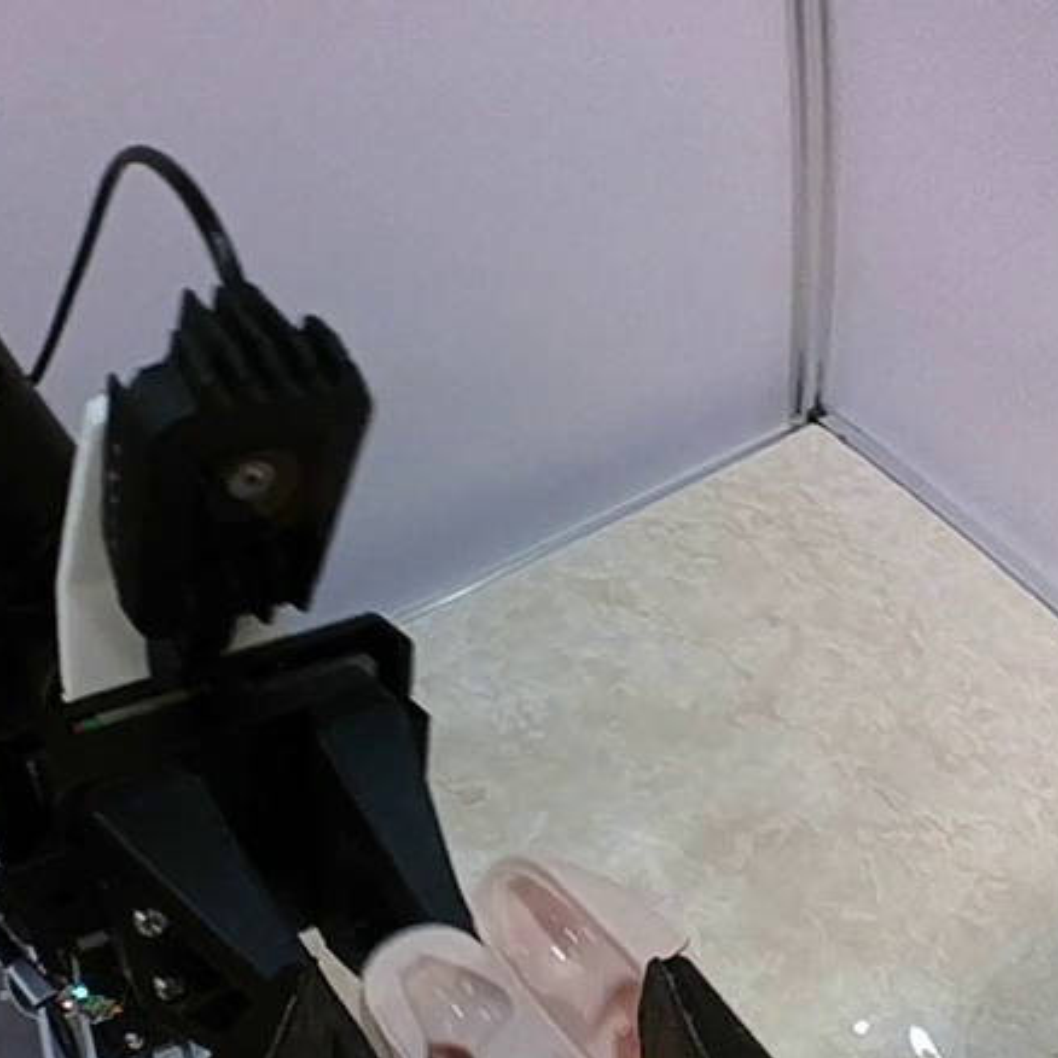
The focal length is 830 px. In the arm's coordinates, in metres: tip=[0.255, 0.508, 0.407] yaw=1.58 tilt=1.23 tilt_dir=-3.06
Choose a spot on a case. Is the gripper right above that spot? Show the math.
Case: pixel (436, 1003)
Where the gripper would land: (500, 1022)
Offset right in the picture ≈ -0.009 m
Offset up in the picture ≈ 0.003 m
Picture right, in the arm's axes = (cos(yaw), sin(yaw)) = (cos(1.58), sin(1.58)) = (-0.009, 1.000)
Picture up, in the arm's axes = (-sin(yaw), cos(yaw)) = (-1.000, -0.009)
Move = offset right × picture right + offset up × picture up = -0.009 × (-0.009, 1.000) + 0.003 × (-1.000, -0.009) = (-0.003, -0.009) m
New position = tip + move = (0.255, 0.508) + (-0.003, -0.009) = (0.252, 0.499) m
Length of the move = √((-0.003)² + (-0.009)²) = 0.009 m
Lined up (within 0.02 m)? 0.009 < 0.02, so yes
